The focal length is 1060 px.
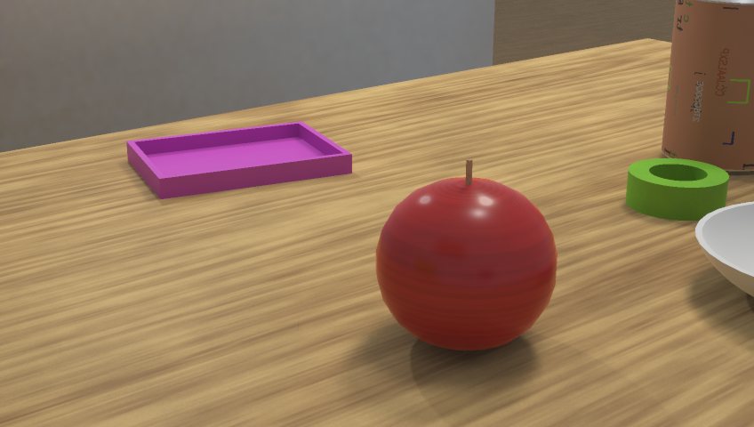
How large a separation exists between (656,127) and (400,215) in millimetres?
398

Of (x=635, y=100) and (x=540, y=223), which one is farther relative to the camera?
(x=635, y=100)

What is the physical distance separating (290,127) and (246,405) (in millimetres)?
352

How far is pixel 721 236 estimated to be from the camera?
51.2 cm

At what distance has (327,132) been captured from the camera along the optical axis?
0.75 meters

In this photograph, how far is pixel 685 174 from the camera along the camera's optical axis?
0.61 m

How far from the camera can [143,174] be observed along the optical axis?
0.65m

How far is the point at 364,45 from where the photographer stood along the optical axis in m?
1.16

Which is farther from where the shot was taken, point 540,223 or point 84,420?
point 540,223

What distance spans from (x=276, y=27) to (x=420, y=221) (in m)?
0.71

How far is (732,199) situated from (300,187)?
25.1 cm

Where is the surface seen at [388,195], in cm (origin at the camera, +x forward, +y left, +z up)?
(61.9, -0.6, 1.1)

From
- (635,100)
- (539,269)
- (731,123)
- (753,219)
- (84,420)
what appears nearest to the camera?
(84,420)

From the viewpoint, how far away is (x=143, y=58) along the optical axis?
1.00 m

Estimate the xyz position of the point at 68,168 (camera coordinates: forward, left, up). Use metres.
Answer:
(0.666, 0.193, 0.028)

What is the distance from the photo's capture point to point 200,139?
0.70 metres

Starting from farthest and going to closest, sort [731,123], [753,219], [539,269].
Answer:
[731,123] → [753,219] → [539,269]

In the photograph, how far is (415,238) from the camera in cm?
40.6

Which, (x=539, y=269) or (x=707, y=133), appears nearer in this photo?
(x=539, y=269)

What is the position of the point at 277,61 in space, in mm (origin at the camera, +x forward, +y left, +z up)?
(1097, 102, 156)

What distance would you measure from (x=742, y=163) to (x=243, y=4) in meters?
0.57

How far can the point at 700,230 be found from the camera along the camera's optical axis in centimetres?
49.4

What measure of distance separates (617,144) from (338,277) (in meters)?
0.29
